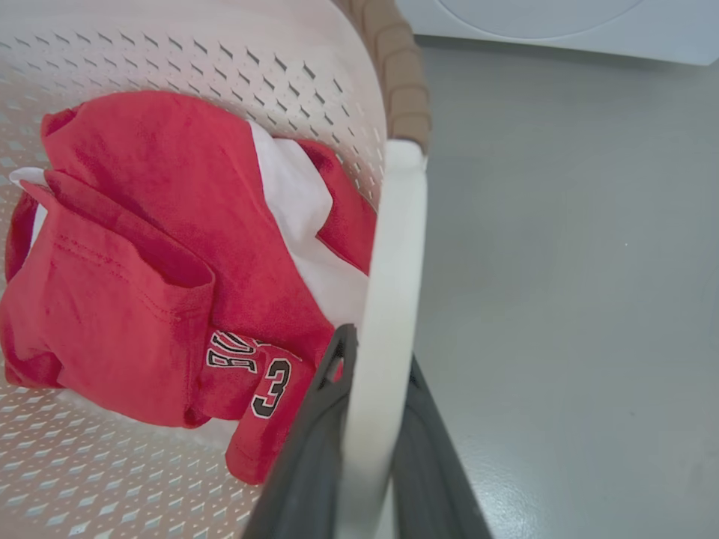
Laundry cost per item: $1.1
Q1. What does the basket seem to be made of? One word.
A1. Plastic

Q2. What's the distance from my viewpoint to the spot near (x=556, y=23)? Use m. Round it.
A2. 0.22 m

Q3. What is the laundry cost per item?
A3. $1.1 per item

Q4. What's the depth to pixel (x=126, y=228)? Use m. Round it.
A4. 0.18 m

Q5. At what distance from the camera does pixel (x=494, y=161) appear? Use m. Round it.
A5. 0.23 m

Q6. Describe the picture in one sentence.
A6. A gripper reaches over the rim of a white perforated basket holding red and white clothing, on a plain grey floor.

Q7. farther from camera: pixel (x=463, y=215) or pixel (x=138, y=123)?
A7. pixel (x=463, y=215)

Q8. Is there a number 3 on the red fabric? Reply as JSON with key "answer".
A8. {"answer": "yes"}

